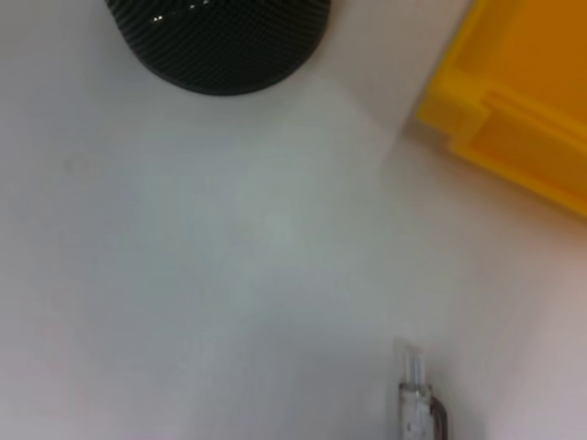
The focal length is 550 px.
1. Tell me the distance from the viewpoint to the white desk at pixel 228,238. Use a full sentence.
The camera is separated from the white desk at pixel 228,238 by 19.1 cm.
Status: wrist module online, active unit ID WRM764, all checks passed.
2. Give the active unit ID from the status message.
The active unit ID is WRM764.
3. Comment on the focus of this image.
The image is soft and somewhat blurry.
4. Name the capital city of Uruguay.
Montevideo
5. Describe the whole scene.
A plain, pale surface fills most of the view. A black object with a ridged texture is cut off at the top, and a yellow-orange plastic container sits in the upper right corner. At the bottom, right of centre, the tip of a slim, pen-like object with a clear and silvery look pokes into view.
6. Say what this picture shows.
A pale, smooth surface seen from above, with a black textured object, a yellow-orange plastic container and a small pen-like object at its edges.
